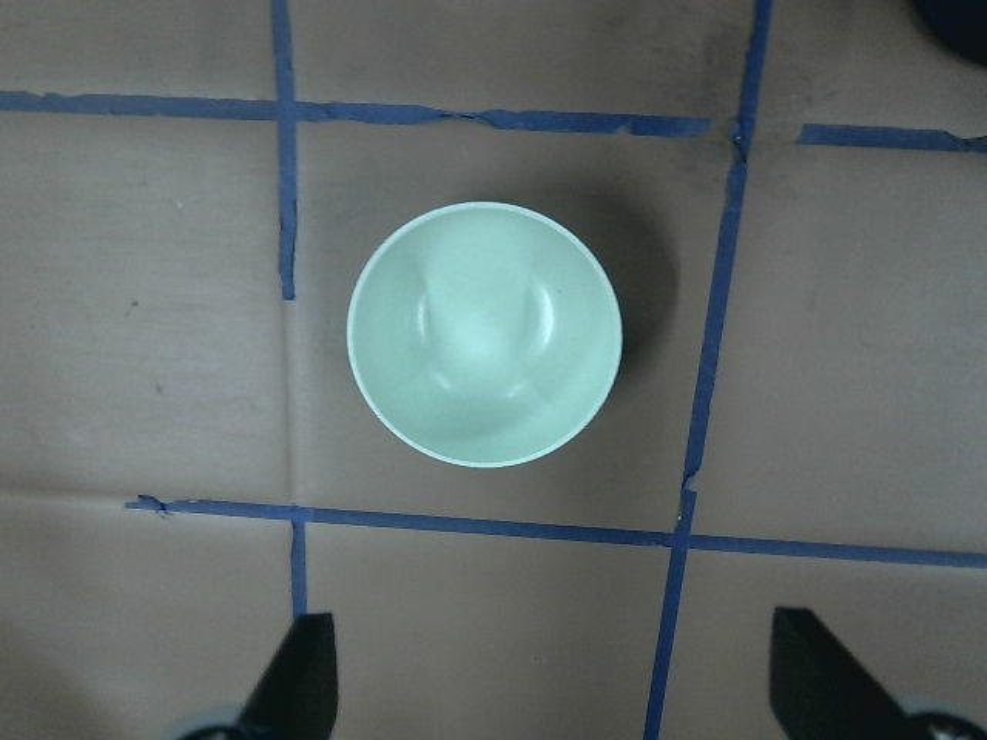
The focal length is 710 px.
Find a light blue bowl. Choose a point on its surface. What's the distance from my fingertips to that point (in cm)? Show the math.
Where the fingertips would meet: pixel (551, 633), depth ≈ 16.0 cm
Light blue bowl: pixel (485, 322), depth ≈ 39.8 cm
Ahead = object depth - fingertip depth = 39.8 - 16.0 = 23.8 cm
Right of the fingertips ≈ -2.1 cm
Down from the fingertips ≈ -8.4 cm
Total distance = √(ahead² + right² + down²) = √(23.8² + (-2.1)² + (-8.4)²) = 25.3 cm
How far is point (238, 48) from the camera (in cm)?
36.5
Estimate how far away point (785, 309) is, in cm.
38.9
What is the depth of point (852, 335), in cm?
39.1
